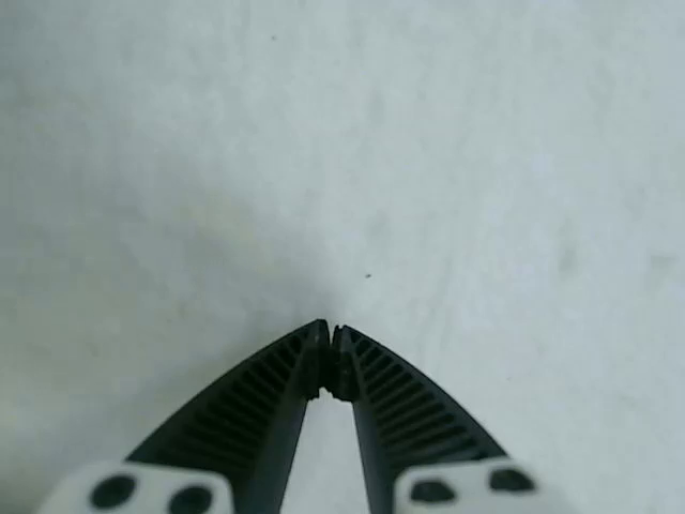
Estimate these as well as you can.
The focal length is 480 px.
Input: Estimate depth: pixel (325,303). Measure in cm. Round it. Leave out the unit.
Output: 14
Input: How far from the camera would you say pixel (663,301) is in cm? Round it. Leave out the unit.
Output: 18
Input: How far is pixel (416,471) from where the picture was taken in cm? Round it. Leave out the unit.
Output: 8
